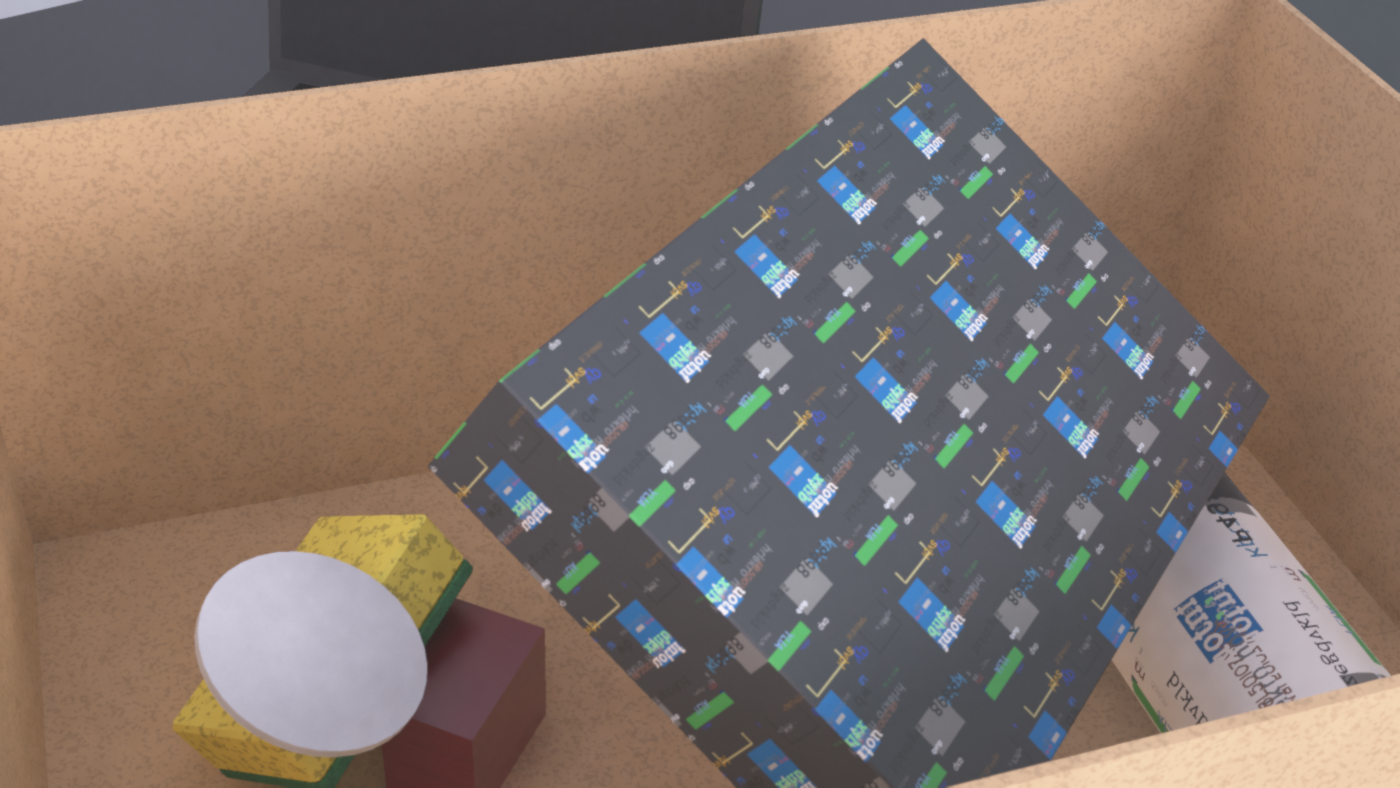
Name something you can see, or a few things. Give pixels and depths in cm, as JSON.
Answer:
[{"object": "block", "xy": [472, 703], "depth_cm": 68.4}, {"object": "coaster", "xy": [310, 654], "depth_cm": 63.7}]

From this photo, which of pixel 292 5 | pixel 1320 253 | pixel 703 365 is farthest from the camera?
pixel 292 5

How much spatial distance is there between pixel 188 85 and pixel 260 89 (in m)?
0.057

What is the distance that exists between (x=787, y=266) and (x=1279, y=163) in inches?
13.43

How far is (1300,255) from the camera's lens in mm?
834

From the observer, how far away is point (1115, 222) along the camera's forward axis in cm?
90.5

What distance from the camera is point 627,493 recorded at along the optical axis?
1.721ft

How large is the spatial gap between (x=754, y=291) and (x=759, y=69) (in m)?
0.210

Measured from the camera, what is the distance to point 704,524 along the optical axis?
21.01 inches

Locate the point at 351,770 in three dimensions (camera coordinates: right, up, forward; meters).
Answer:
(-0.143, -0.155, 0.722)

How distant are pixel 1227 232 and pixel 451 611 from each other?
1.444 feet

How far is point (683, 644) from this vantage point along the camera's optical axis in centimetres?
53.8

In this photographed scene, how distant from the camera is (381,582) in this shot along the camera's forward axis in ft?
2.224

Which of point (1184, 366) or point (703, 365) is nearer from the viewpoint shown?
point (703, 365)

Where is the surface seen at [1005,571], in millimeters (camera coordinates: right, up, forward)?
(103, -60, 590)

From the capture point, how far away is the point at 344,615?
25.84 inches

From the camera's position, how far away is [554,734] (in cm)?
74.1

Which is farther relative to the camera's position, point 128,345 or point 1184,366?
point 128,345
